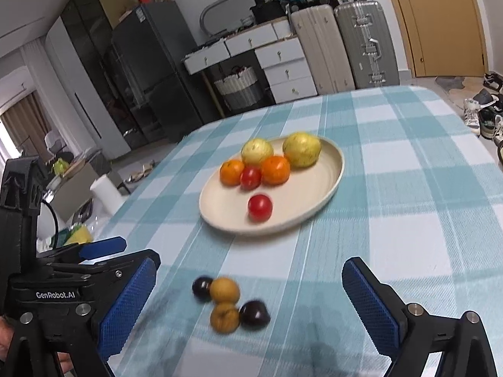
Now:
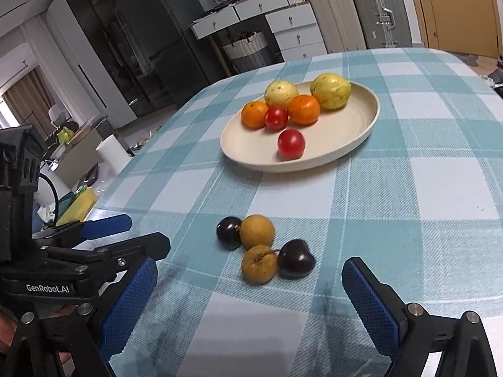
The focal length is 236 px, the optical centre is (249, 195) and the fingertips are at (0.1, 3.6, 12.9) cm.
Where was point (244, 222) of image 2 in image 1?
[213, 284]
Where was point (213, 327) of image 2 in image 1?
[189, 365]
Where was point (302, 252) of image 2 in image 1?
[259, 311]
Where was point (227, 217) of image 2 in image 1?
[201, 277]
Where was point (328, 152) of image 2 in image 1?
[292, 217]
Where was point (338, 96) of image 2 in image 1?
[307, 155]
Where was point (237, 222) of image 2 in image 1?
[208, 282]
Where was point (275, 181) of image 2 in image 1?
[245, 242]
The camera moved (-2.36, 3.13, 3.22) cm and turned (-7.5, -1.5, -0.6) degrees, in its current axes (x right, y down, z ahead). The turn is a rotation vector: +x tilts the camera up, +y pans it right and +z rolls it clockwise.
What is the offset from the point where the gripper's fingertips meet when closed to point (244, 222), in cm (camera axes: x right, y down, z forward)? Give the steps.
Match in image 1: (213, 284)
Lens distortion: too large to triangulate
Depth: about 17.3 cm
Right of the camera = (x - centre x) * depth / focal length = (244 - 249) * 17.3 / 236 = -0.4 cm
Down from the camera = (y - centre y) * depth / focal length = (222 - 195) * 17.3 / 236 = 2.0 cm
From the fingertips = (right, down, depth) - fingertips = (-0.4, 2.0, 17.3) - (0.1, 3.6, 12.9) = (-0.5, -1.6, 4.4) cm
Is that point where the fingertips would close? no
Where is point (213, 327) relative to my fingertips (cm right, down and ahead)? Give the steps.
Match in image 1: (189, 365)
Lens distortion: too large to triangulate
Depth: about 14.9 cm
Right of the camera: about -2.6 cm
Down from the camera: about 9.5 cm
From the fingertips = (right, down, depth) - fingertips = (-2.6, 9.5, 14.9) - (0.1, 3.6, 12.9) = (-2.7, 5.9, 2.0) cm
Is that point where the fingertips would close? no
